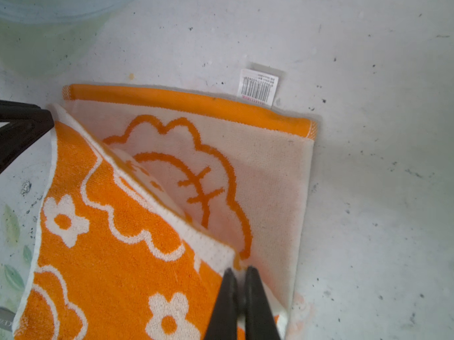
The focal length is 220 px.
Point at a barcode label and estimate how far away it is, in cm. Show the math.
Position in the image: (258, 86)
Edges: (239, 83), (275, 92)
Apparent size = √((275 - 239)² + (92 - 83)²) = 37 px
Actual size ≈ 3.0 cm
Distance = focal length · actual size / apparent size = 220 · 3.0 / 37 = 17.8 cm
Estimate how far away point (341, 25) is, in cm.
16.0
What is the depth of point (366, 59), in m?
0.16
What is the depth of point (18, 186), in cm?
24.3
